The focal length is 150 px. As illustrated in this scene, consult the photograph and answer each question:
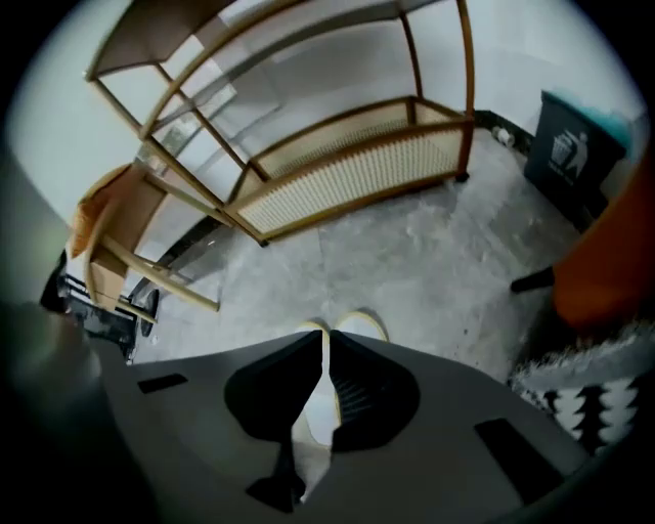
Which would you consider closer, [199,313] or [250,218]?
[250,218]

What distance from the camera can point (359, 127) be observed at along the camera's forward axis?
1.452 ft

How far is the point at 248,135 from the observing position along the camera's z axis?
17.23 inches

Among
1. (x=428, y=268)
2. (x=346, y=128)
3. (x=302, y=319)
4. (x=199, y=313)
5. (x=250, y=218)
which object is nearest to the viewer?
(x=428, y=268)

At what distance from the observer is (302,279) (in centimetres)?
40.4

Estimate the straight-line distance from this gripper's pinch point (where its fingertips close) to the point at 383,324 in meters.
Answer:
0.232

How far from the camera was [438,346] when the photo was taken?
0.231 m

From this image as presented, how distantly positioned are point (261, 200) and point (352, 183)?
220 mm

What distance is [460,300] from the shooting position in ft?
0.818

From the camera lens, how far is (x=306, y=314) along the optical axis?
1.170ft

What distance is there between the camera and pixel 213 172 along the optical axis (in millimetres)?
510

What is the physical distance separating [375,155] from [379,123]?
0.309 meters

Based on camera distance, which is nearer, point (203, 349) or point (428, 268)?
point (428, 268)

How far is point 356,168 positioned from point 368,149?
0.154 feet

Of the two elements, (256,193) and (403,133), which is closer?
(403,133)

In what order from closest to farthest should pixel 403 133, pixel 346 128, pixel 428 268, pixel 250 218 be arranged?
pixel 403 133, pixel 428 268, pixel 250 218, pixel 346 128

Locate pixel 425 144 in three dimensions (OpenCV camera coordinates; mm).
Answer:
(206, -239, 254)

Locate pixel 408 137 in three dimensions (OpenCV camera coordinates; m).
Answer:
(0.161, -0.240, 0.244)

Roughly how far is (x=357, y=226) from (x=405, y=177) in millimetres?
175

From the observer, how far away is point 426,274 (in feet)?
0.977

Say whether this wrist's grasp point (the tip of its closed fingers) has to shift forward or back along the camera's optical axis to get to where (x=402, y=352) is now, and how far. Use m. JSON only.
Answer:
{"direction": "back", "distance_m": 0.037}

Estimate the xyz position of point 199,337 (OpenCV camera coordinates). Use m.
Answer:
(-0.502, 0.310, 0.460)

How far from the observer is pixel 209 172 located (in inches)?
19.81

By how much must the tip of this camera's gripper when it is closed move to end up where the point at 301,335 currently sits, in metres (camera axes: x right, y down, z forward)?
(-0.011, -0.001, -0.010)

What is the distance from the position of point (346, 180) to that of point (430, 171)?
210 mm

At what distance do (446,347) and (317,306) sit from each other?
0.284 metres

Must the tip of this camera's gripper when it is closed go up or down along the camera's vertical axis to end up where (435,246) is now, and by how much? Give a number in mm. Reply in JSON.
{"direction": "up", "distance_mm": 79}
